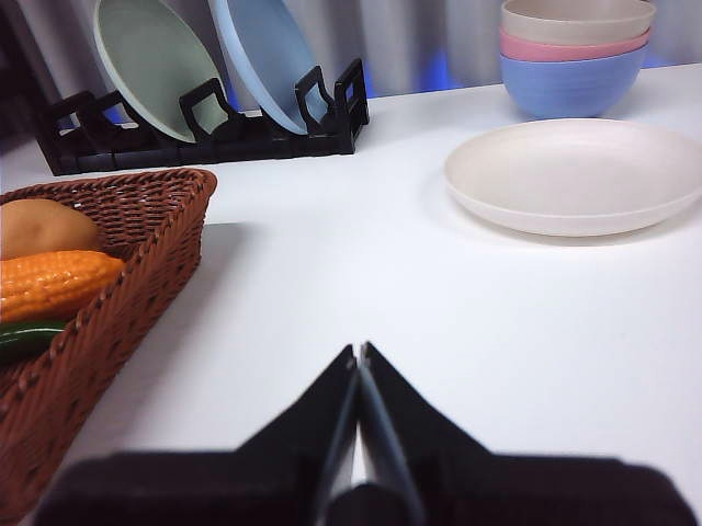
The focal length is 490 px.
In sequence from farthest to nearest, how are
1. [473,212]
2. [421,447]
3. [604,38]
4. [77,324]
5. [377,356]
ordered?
[604,38] → [473,212] → [77,324] → [377,356] → [421,447]

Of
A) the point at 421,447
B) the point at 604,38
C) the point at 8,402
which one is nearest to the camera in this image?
the point at 421,447

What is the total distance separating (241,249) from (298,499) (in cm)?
37.9

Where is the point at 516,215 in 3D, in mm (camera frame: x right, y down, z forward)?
(110, -33, 348)

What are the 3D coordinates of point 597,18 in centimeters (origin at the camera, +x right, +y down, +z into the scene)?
(27.8, -28.6, 58.1)

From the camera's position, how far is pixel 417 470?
0.228 ft

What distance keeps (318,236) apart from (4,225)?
0.22 m

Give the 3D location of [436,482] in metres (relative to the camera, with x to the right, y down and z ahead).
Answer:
(0.009, 0.027, 0.060)

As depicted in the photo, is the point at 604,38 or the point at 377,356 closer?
the point at 377,356

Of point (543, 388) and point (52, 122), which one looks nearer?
point (543, 388)

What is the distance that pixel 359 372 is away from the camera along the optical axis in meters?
0.11

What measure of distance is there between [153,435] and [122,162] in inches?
18.67

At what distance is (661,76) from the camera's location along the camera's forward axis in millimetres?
644

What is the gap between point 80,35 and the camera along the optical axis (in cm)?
75.3

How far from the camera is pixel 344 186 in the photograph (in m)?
0.50

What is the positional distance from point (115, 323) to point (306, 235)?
18.1cm

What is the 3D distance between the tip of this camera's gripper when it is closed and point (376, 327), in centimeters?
17.9

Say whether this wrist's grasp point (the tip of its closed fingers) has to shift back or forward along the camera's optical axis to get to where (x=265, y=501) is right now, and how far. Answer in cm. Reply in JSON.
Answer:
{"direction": "back", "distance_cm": 8.1}

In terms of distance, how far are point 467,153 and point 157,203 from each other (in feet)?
0.92

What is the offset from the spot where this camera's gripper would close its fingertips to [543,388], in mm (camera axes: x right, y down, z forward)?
(94, 39, 119)

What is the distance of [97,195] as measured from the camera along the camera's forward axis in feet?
1.37

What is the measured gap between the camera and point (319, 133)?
0.58 meters

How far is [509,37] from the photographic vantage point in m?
0.52

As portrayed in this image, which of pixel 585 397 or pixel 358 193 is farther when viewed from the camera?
pixel 358 193

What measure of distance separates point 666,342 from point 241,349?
24.4cm

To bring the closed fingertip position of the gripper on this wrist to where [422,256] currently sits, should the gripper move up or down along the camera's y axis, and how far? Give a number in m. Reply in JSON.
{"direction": "up", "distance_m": 0.029}

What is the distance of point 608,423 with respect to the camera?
0.23m
